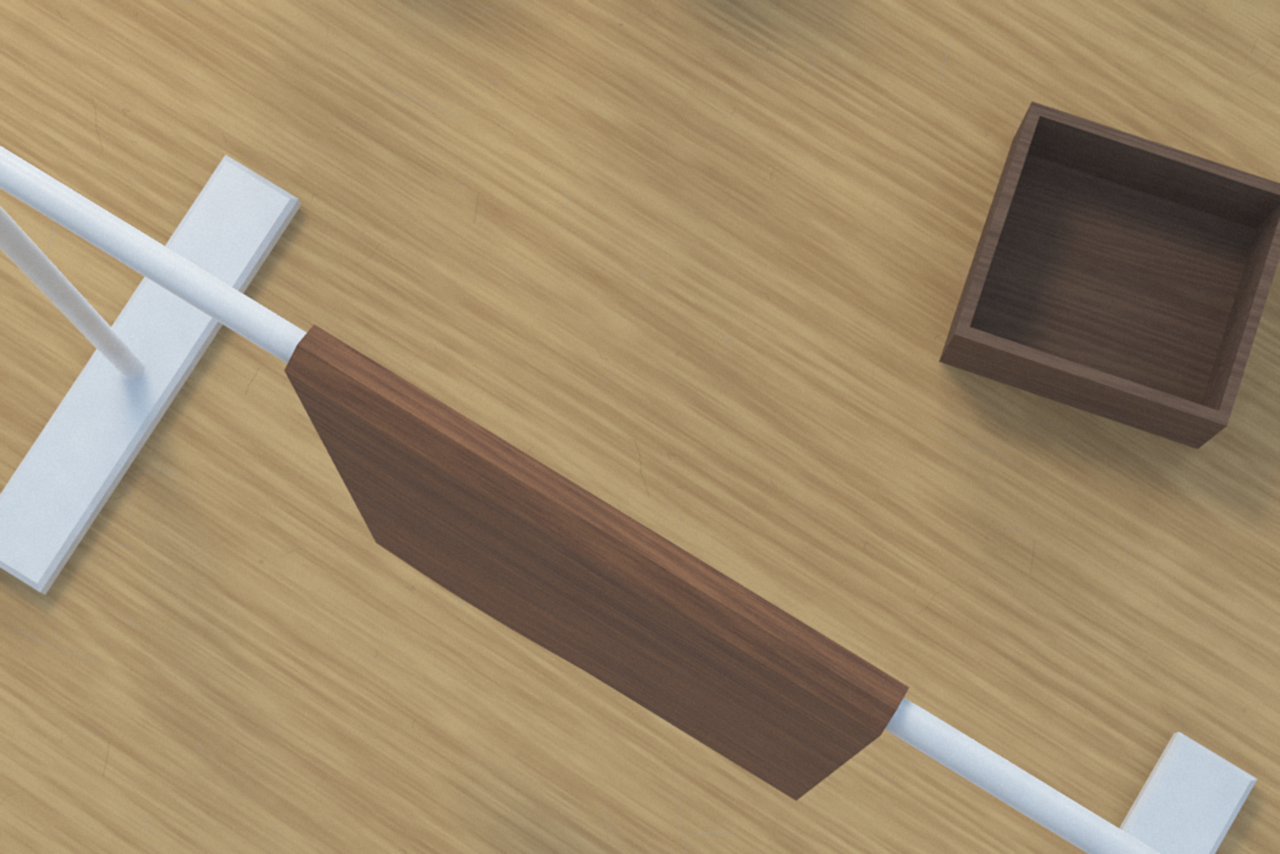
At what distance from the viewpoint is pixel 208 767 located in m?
0.902

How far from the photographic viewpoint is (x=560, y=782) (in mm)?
902

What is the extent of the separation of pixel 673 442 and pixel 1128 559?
0.160 metres

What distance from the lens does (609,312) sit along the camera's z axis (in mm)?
930

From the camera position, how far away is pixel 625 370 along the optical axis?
3.038 ft

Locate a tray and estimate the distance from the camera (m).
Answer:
(1119, 277), 0.929 m

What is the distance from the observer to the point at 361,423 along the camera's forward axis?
586mm

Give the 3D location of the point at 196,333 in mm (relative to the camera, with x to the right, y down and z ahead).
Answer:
(-151, -32, 916)

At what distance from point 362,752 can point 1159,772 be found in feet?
0.873

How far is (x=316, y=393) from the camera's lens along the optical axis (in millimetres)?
584

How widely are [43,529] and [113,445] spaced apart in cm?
3.7

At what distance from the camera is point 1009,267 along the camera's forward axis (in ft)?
3.050

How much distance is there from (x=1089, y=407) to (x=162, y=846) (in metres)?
0.346

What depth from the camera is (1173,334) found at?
3.037 ft

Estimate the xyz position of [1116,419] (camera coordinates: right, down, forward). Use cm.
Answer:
(16.3, -0.3, 92.0)
